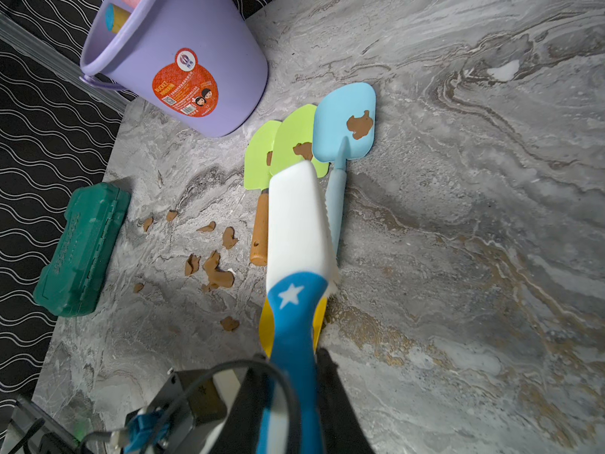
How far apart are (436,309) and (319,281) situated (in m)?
0.137

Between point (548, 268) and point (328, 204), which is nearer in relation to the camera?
point (548, 268)

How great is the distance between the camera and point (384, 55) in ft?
0.975

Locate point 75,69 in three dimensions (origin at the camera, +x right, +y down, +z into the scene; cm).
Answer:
(-61.2, -39.7, 64.5)

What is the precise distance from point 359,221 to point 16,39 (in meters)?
0.887

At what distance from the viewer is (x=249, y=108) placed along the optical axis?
378mm

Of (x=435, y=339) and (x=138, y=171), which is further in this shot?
(x=138, y=171)

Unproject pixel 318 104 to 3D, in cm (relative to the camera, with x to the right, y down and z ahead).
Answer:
(1.9, -13.6, 30.0)

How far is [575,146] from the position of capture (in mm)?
189

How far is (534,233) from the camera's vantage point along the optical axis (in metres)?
0.187

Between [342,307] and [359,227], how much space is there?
2.88 inches

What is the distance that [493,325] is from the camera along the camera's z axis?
0.184 metres

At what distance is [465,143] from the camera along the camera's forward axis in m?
0.226

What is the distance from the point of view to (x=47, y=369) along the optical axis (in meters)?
0.496

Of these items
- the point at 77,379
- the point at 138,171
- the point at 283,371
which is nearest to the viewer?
the point at 283,371

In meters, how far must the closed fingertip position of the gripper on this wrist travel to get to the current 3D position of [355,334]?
0.144

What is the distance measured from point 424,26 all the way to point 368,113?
0.111 meters

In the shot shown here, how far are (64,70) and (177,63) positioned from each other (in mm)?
629

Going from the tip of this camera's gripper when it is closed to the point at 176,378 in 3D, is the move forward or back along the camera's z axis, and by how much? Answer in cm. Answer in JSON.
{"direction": "forward", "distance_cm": 4.7}

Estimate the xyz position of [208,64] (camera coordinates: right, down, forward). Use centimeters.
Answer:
(-11.8, -18.8, 30.6)

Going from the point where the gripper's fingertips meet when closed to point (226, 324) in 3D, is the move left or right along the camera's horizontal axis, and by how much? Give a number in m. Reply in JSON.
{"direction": "left", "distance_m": 0.091}

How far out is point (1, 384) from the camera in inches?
19.91

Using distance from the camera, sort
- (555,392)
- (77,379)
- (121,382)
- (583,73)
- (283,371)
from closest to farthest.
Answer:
1. (283,371)
2. (555,392)
3. (583,73)
4. (121,382)
5. (77,379)

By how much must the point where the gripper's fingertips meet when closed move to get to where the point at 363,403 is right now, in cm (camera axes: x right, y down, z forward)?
(4.8, 8.3, 11.4)

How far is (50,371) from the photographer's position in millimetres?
490

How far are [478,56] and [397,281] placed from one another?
0.210 meters

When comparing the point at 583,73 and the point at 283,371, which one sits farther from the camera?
the point at 583,73
